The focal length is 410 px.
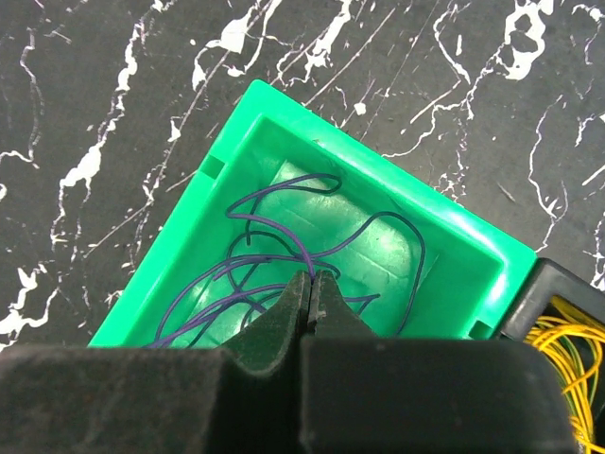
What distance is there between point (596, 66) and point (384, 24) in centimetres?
11.9

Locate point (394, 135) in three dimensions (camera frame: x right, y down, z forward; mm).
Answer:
(51, -50, 221)

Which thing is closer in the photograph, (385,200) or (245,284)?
(385,200)

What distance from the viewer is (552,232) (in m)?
0.214

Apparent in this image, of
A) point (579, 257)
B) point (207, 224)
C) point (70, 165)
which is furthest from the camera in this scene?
point (70, 165)

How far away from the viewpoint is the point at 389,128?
0.221m

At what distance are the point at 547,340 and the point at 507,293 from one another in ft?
0.128

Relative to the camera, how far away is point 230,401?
4.5 cm

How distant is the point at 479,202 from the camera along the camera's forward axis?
0.217 m

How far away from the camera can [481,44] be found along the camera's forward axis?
218 millimetres

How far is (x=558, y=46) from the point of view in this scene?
21.5 centimetres

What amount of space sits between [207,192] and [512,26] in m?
0.191

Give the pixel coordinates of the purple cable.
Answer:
(259, 220)

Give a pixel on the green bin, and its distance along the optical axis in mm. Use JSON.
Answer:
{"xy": [183, 222], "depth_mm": 148}

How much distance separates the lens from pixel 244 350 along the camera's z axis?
7.6cm

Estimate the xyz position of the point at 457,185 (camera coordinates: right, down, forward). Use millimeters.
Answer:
(85, -22, 218)

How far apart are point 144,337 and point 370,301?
0.365ft

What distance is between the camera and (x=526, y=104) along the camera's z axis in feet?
0.708

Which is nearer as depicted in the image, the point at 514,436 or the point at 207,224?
the point at 514,436
